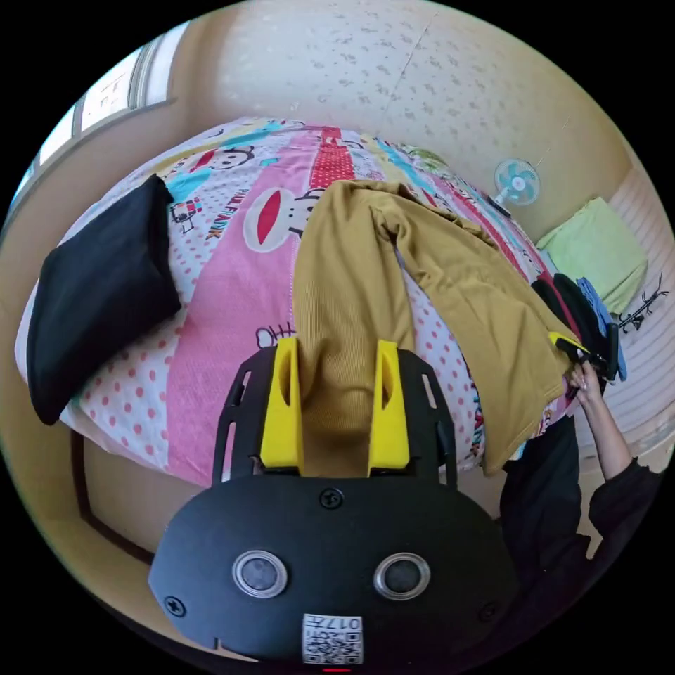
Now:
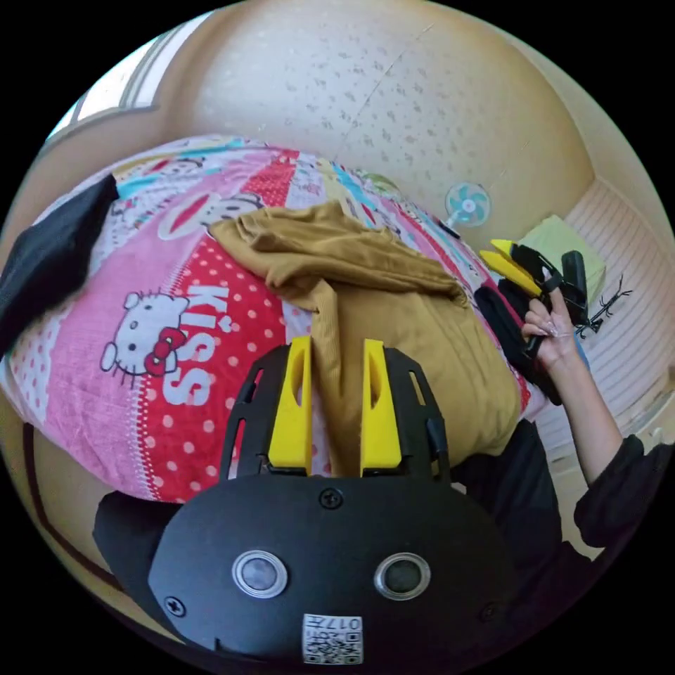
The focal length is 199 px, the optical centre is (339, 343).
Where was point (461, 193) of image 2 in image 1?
[510, 170]
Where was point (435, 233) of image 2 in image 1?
[489, 214]
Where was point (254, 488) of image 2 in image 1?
on the gripper
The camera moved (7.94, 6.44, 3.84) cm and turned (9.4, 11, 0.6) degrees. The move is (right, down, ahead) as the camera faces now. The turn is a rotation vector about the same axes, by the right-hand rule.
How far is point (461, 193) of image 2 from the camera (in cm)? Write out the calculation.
In image 1: (510, 170)
Lens distortion: too large to triangulate
Depth by eye ≈ 101.5 cm
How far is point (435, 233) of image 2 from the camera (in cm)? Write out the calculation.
In image 1: (489, 214)
Lens distortion: too large to triangulate
Depth by eye ≈ 88.0 cm
